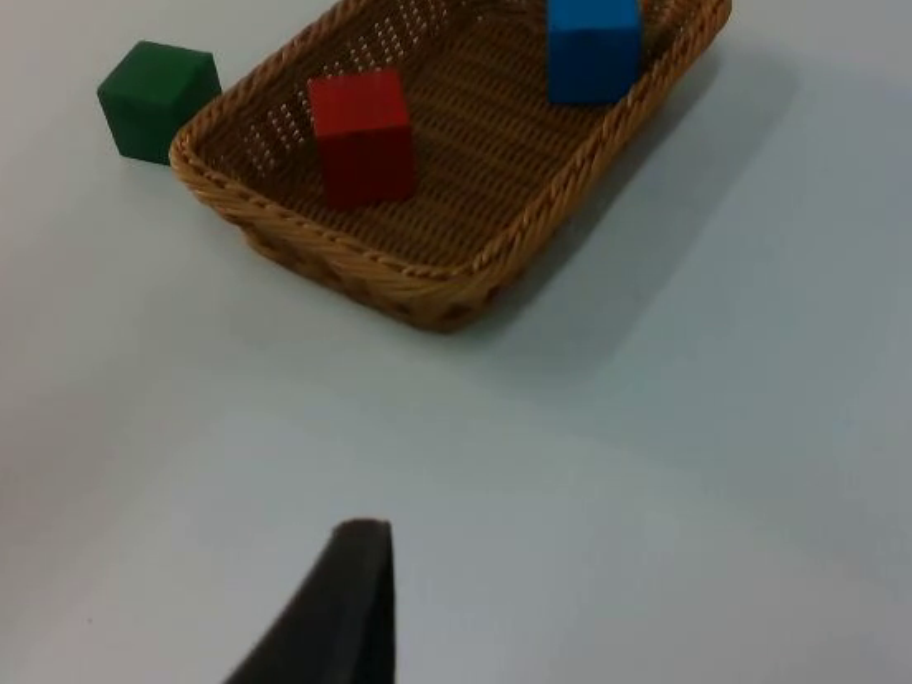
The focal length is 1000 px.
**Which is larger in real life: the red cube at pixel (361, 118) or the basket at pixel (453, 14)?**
The basket

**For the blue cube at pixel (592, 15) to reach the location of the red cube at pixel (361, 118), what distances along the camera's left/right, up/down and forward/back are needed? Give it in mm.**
126 millimetres left, 66 millimetres down, 47 millimetres back

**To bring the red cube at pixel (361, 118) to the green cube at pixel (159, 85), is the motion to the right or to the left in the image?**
Left

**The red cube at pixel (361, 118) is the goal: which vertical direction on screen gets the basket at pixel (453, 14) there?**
Down

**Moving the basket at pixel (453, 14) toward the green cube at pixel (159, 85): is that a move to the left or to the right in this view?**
Left

